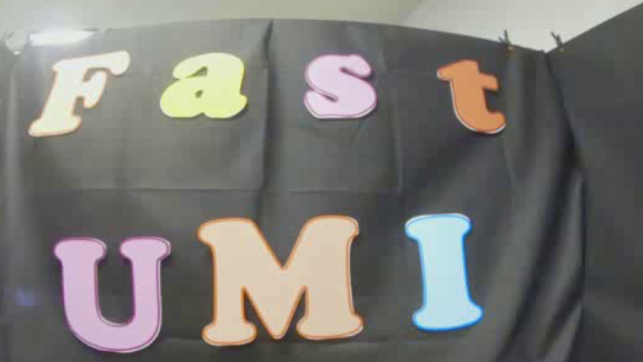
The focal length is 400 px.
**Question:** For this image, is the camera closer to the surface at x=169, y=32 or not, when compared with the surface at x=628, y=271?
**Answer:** no

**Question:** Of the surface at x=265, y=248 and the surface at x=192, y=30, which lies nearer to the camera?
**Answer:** the surface at x=265, y=248

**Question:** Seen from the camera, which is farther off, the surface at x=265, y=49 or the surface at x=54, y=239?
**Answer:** the surface at x=265, y=49

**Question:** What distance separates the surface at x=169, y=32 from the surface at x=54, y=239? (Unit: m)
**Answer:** 0.784 meters

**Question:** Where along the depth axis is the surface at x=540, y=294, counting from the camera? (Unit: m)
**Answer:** 0.909 meters

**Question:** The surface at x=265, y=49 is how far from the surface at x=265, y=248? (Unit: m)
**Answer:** 0.666 meters

